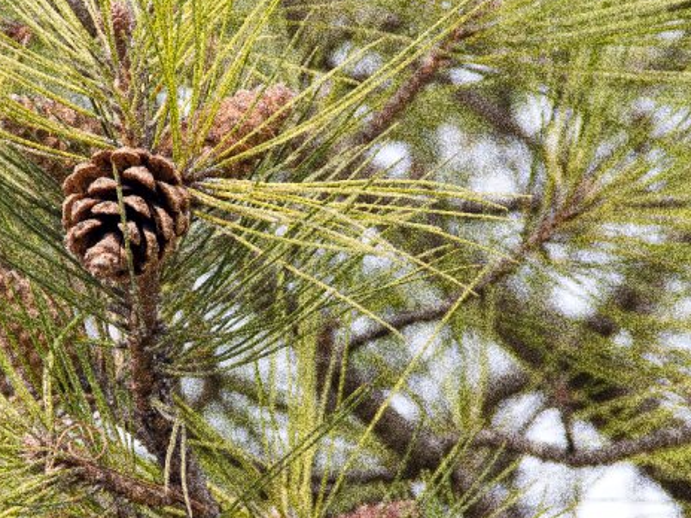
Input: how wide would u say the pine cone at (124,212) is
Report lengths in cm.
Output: ~5.4cm.
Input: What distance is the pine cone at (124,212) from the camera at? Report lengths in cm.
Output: ~85.0cm.
